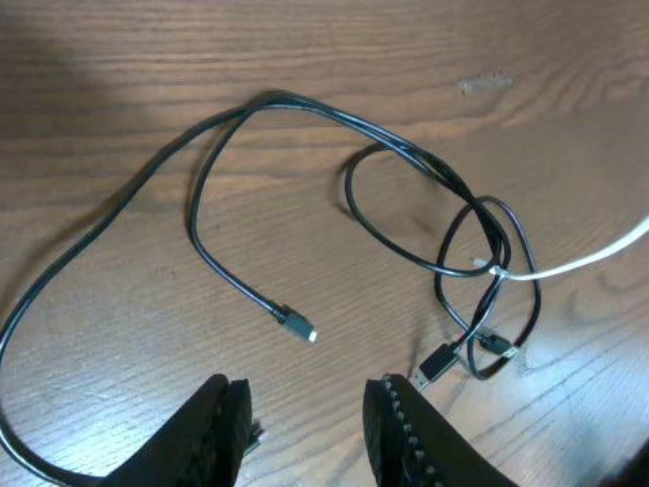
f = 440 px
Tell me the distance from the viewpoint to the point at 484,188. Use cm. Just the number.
40.2
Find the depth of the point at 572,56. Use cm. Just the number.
51.6
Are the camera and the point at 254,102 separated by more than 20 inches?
no
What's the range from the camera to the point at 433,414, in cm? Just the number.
7.6
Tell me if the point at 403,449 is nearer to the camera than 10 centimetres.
yes
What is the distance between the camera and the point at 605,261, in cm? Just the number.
49.7
